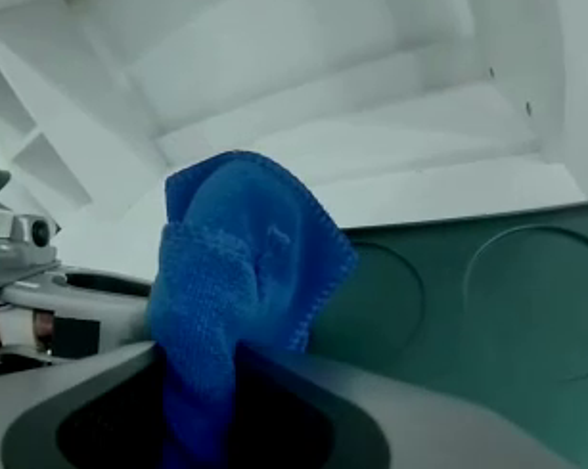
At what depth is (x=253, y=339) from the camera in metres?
0.100

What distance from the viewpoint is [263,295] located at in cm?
10.5

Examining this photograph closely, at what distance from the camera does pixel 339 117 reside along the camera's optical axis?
18.77 inches

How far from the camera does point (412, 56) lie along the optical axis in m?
0.407

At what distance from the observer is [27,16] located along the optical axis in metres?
0.311

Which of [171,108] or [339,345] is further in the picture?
[171,108]

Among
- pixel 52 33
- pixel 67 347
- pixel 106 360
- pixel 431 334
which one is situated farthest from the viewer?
pixel 52 33

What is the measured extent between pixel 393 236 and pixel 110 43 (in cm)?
70.4

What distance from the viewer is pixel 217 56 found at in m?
0.484

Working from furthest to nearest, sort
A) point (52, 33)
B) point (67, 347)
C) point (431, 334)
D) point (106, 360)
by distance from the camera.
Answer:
1. point (52, 33)
2. point (431, 334)
3. point (67, 347)
4. point (106, 360)

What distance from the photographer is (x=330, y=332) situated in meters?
0.151

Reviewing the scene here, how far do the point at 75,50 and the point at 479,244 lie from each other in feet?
2.386

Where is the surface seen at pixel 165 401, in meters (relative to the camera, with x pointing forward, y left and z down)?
(0.087, 0.040, 0.059)

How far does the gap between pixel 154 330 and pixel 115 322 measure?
38 mm

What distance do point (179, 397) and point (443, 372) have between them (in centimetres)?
10.5

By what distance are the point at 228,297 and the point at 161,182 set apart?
0.593 metres

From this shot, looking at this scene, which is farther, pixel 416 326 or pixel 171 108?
pixel 171 108

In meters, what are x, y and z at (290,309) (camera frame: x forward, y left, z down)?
(0.113, 0.001, 0.029)

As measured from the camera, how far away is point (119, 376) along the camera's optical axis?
0.066 metres

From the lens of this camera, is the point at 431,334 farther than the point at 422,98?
No

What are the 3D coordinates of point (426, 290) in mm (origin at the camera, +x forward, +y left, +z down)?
(150, -68, 28)

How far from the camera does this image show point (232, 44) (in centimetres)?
46.4

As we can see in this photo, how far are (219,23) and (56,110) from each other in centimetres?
36.3
